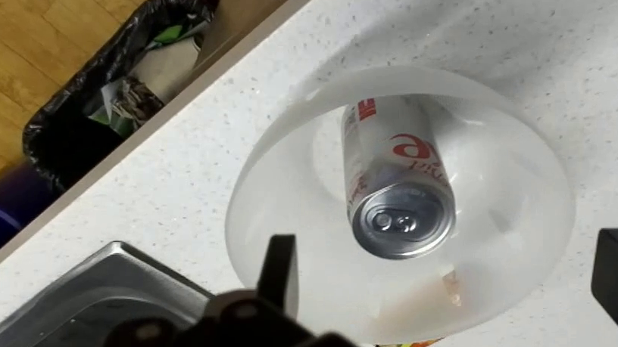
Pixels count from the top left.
depth reading for the can at (x=398, y=160) ... 11.0 inches
the surface at (x=404, y=168) vs the bowl at (x=522, y=190) nearer ... The surface at (x=404, y=168)
distance camera to the surface at (x=594, y=48) ... 13.2 inches
the surface at (x=607, y=201) camera range ... 16.1 inches
